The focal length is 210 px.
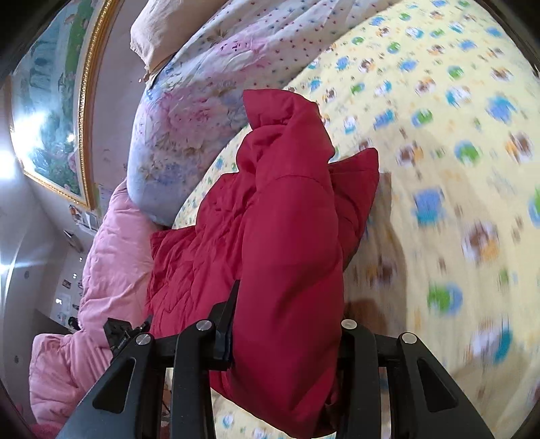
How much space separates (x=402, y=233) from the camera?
148 millimetres

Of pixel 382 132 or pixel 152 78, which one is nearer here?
pixel 382 132

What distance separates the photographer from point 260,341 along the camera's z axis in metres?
0.07

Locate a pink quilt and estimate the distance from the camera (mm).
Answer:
[101, 270], 618 mm

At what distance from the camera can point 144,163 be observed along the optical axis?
59.3 centimetres

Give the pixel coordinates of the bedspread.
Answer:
(455, 169)

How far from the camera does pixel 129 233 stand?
735mm

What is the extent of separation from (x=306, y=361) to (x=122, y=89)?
37.65 inches

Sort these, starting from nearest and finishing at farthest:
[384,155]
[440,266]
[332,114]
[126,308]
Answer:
[440,266] < [384,155] < [332,114] < [126,308]

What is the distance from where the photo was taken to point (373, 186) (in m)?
0.16

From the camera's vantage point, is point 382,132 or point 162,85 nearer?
point 382,132

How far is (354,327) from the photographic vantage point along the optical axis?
0.239ft

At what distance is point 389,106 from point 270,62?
288 mm

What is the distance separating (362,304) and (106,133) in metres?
1.14

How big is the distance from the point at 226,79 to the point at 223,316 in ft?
1.58

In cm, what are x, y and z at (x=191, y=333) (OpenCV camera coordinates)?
(-3.1, 3.9, 6.7)

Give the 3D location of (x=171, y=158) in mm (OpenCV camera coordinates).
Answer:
(-320, -223, 573)

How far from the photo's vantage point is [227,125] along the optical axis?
48.7 cm

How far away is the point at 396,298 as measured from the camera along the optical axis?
133 mm
